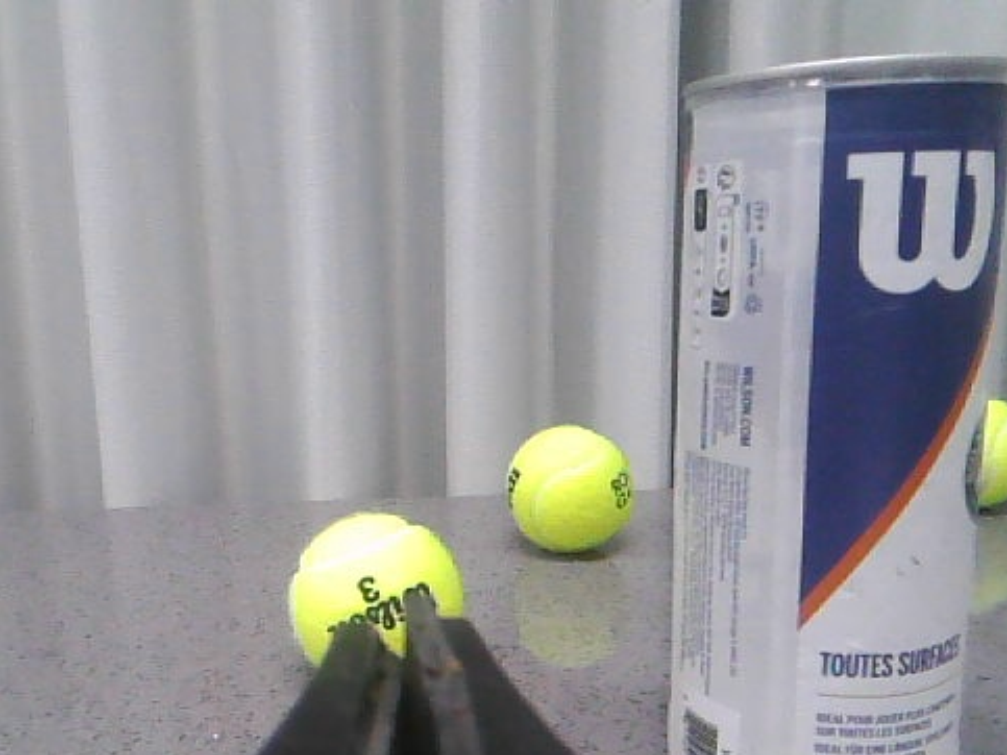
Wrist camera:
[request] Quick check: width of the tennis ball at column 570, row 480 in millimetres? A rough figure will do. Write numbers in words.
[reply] Sixty-four millimetres.
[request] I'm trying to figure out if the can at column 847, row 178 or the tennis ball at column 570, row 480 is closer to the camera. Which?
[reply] The can.
